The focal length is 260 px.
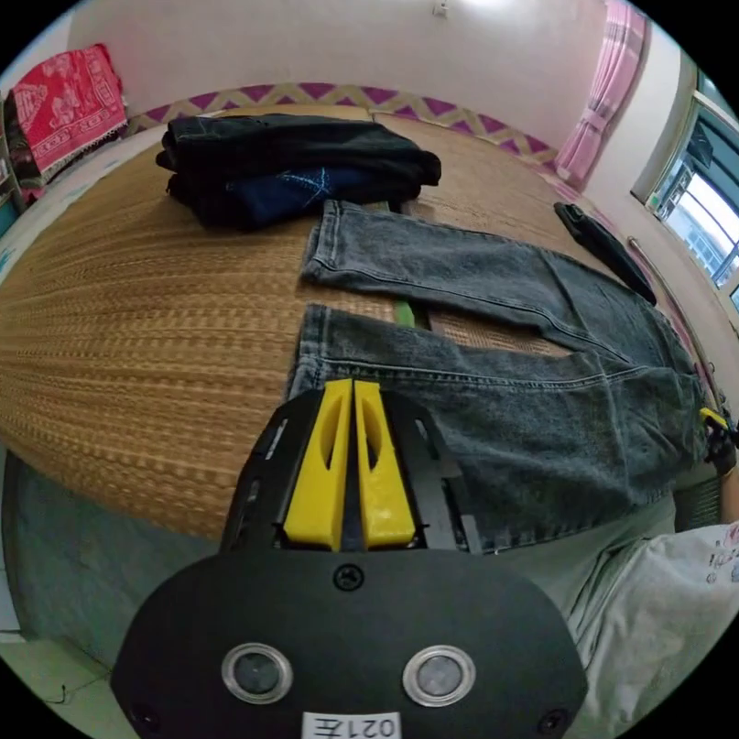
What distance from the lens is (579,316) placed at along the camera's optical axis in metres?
0.309

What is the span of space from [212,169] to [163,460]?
0.319m

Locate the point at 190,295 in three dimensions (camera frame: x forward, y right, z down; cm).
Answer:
(21.6, -17.9, -7.6)

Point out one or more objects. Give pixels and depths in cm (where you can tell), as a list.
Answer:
- gray jeans (500,390)
- woven mat (134,335): 18.4 cm

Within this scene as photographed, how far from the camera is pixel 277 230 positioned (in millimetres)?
283

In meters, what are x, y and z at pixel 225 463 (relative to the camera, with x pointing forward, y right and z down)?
(0.153, -0.098, 0.064)

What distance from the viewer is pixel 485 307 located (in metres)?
0.266

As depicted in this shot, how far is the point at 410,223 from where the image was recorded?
0.330m

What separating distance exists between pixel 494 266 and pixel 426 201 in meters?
0.198

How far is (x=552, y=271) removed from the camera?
35.5 centimetres

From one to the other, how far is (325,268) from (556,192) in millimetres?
1290

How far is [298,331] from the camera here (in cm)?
21.4

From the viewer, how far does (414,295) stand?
0.253 metres

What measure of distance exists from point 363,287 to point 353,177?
199 millimetres

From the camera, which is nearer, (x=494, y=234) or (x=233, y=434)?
(x=233, y=434)

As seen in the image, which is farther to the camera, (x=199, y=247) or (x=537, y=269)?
(x=537, y=269)

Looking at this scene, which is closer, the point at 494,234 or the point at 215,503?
the point at 215,503

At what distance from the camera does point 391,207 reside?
372mm
